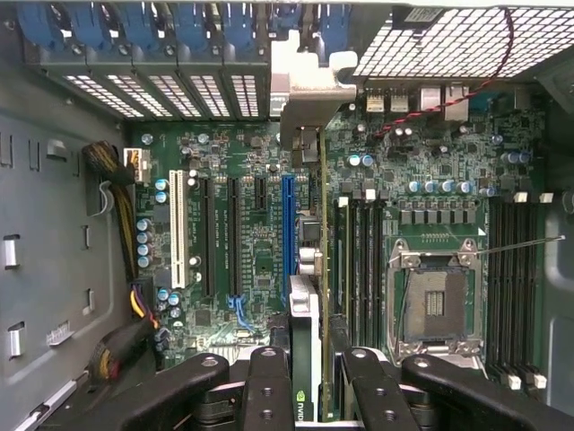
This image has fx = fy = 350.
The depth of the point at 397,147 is 10.2 in.
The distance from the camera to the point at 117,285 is 9.8 in.
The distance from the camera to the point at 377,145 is 10.6 in.
